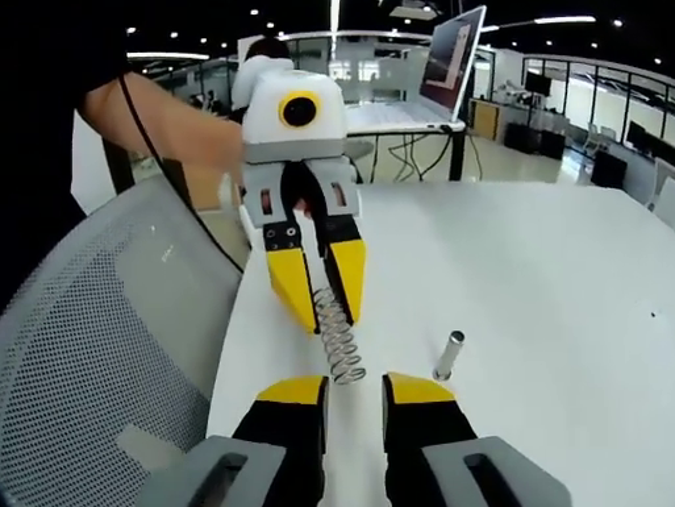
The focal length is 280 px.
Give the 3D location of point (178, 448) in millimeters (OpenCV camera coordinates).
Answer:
(-143, 172, 172)

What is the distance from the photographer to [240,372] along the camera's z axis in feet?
0.778

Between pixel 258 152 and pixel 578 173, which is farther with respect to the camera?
pixel 578 173

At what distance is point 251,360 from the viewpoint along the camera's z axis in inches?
9.79

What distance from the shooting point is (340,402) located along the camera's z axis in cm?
20.9

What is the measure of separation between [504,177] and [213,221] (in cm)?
323.6

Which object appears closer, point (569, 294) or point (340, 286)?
point (340, 286)

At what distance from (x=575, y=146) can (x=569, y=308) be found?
5.700 meters

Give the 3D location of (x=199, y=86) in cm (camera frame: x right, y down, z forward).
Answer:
(-266.3, -317.3, 415.1)

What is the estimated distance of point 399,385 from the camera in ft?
0.311

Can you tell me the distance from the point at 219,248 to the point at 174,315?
126mm

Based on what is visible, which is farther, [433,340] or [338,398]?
[433,340]

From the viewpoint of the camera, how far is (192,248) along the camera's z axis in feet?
0.975

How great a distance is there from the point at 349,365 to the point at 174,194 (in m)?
0.286

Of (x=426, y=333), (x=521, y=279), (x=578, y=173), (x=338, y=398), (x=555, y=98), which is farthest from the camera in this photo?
(x=555, y=98)

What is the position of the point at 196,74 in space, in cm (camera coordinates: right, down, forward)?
(-272.5, -340.7, 402.9)

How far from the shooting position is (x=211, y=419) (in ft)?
0.636

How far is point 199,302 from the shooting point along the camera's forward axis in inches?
11.00

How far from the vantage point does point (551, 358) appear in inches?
8.16

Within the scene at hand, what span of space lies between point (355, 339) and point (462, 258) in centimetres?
19.5

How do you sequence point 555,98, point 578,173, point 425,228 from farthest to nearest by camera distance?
1. point 555,98
2. point 578,173
3. point 425,228

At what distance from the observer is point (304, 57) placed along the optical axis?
14.322 feet

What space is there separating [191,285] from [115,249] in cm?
9.9
